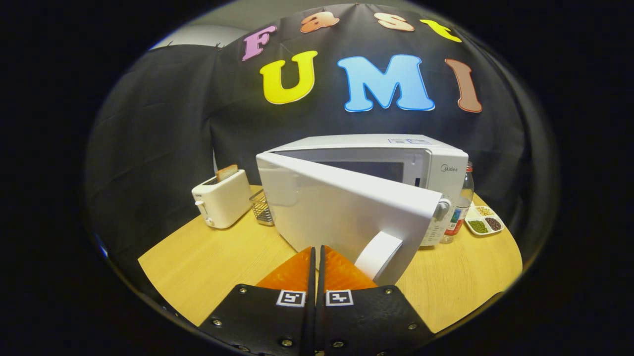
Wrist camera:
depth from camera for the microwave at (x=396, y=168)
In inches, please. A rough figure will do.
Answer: About 10 inches.
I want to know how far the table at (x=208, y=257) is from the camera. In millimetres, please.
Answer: Somewhere near 324 millimetres.
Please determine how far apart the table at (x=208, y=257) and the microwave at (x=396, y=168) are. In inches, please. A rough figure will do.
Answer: It comes to 21 inches.
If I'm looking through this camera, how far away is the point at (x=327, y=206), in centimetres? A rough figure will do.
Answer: That's 17 centimetres.
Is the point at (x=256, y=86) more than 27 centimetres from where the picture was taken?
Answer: Yes.
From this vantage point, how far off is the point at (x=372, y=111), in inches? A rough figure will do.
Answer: Looks like 21 inches.
